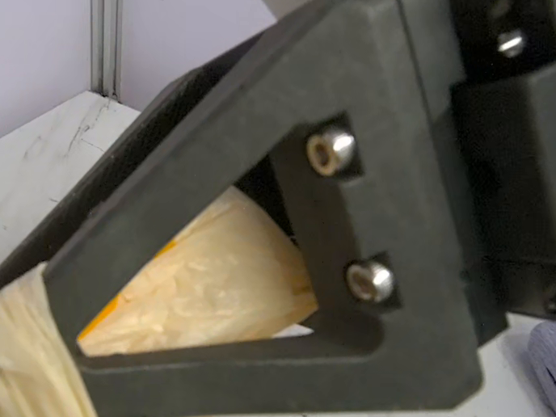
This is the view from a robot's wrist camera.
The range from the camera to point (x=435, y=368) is four inches.
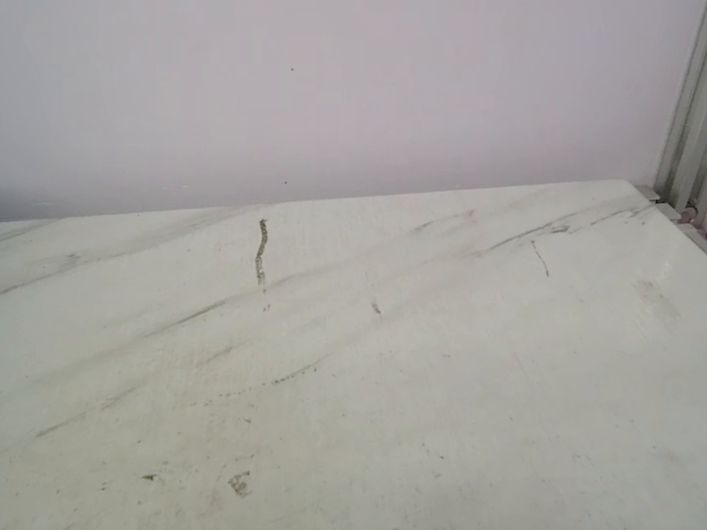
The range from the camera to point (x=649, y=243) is fourteen inches.
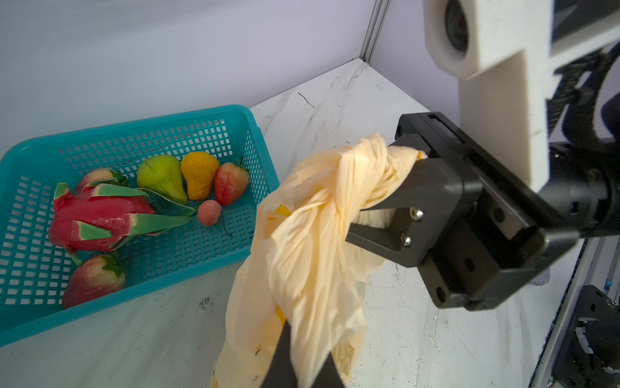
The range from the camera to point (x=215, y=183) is sixteen inches.
